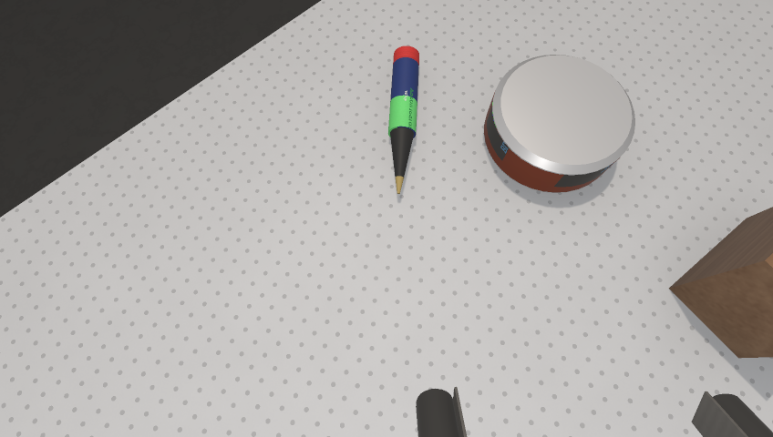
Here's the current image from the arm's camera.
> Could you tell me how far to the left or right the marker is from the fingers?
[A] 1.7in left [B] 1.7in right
[A] 1.7in left
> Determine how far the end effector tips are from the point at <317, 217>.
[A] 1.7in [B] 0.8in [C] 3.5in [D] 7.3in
[D] 7.3in
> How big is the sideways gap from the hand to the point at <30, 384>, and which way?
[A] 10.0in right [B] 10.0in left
[B] 10.0in left
